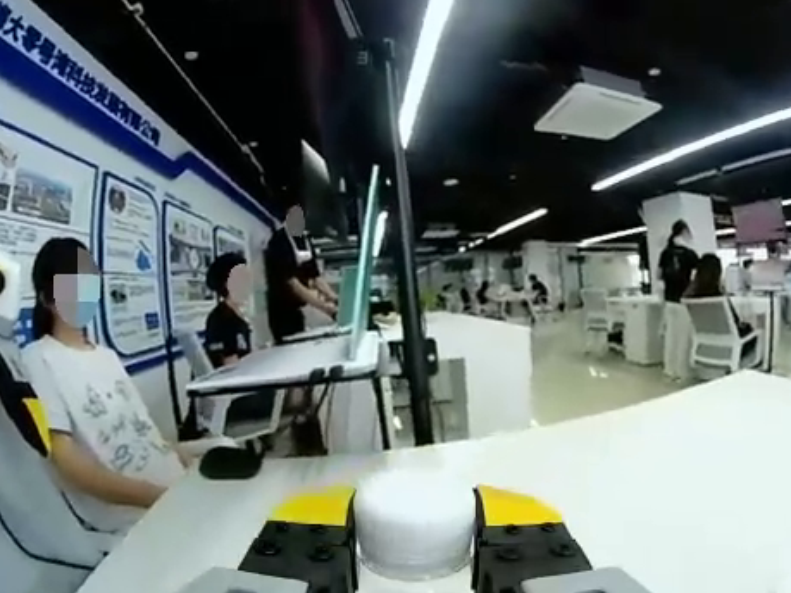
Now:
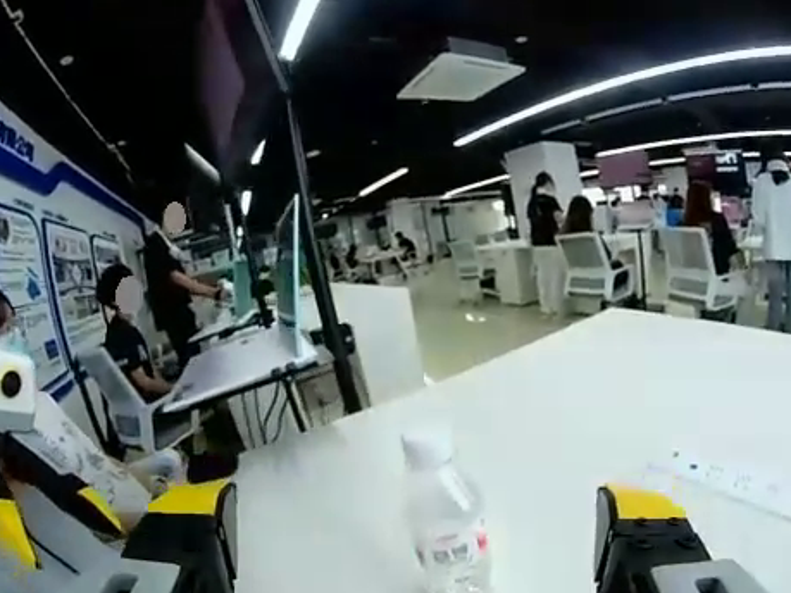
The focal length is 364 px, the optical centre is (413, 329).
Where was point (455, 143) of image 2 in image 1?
[593, 187]
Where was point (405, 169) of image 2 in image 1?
[544, 211]
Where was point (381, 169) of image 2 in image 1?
[520, 208]
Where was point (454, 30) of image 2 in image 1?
[586, 58]
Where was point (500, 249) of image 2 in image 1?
[631, 302]
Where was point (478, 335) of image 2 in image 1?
[597, 390]
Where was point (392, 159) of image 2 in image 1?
[530, 198]
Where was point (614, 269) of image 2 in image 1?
[742, 337]
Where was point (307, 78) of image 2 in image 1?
[442, 100]
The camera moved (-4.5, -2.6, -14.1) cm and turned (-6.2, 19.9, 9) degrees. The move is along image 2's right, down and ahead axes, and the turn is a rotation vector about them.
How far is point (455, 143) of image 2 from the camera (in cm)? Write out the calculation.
Match in image 1: (593, 187)
Lens distortion: too large to triangulate
Estimated depth ~ 471.7 cm
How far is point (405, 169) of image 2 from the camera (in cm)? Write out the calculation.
Match in image 1: (544, 211)
Lens distortion: too large to triangulate
Estimated depth ~ 494.9 cm
